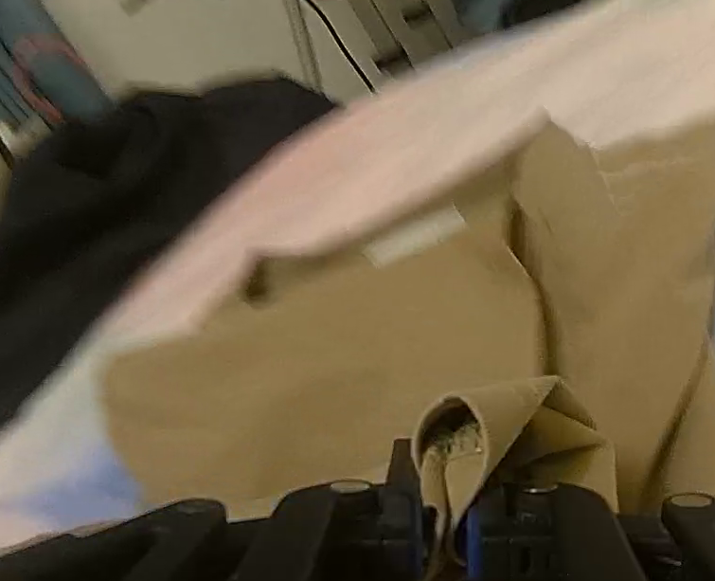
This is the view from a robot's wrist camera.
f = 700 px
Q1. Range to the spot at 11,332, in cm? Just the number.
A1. 56.2

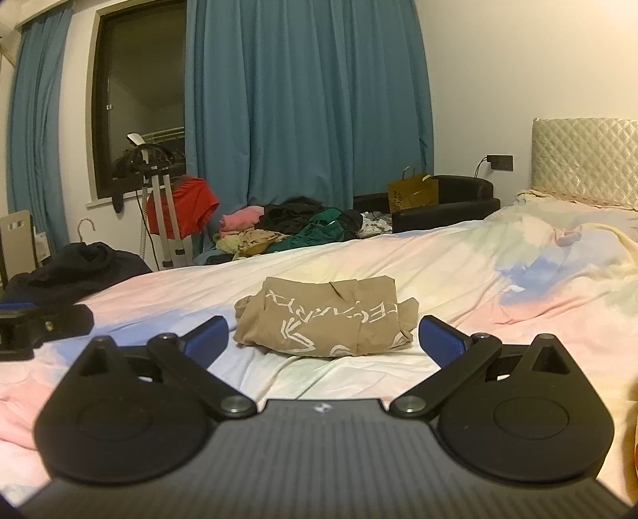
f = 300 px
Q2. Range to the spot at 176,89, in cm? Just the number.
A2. 171.0

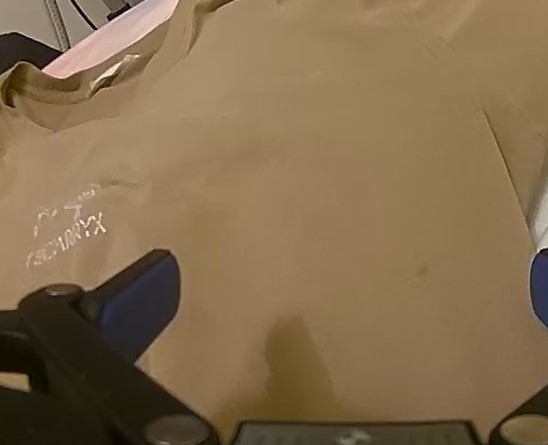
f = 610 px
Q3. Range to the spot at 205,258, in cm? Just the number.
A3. 24.2

